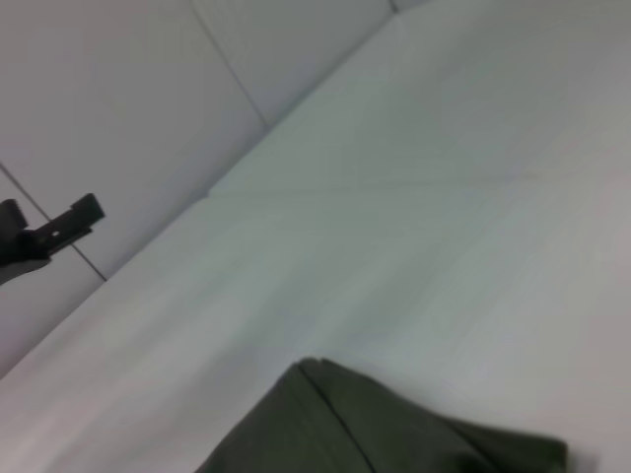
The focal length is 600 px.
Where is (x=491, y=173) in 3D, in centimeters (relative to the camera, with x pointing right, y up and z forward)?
(15.7, 6.1, 55.4)

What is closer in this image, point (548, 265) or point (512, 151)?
point (548, 265)

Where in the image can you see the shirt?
(376,434)

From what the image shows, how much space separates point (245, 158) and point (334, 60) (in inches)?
12.07

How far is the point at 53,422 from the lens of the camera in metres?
0.632

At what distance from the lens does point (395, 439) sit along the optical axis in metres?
0.348

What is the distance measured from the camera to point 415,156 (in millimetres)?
672

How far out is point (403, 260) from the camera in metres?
0.516

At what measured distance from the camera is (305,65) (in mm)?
1145

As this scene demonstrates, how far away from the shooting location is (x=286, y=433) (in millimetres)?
395

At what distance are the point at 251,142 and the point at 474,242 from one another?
679mm

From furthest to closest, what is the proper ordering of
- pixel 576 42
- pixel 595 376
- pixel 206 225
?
pixel 206 225
pixel 576 42
pixel 595 376

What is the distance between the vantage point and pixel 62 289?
903mm

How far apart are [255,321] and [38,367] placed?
37.8cm

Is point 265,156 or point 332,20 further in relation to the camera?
point 332,20

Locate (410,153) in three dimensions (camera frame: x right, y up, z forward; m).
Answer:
(0.102, 0.099, 0.683)

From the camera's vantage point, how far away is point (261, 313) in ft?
1.890

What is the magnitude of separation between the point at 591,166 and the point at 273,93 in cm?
72.9
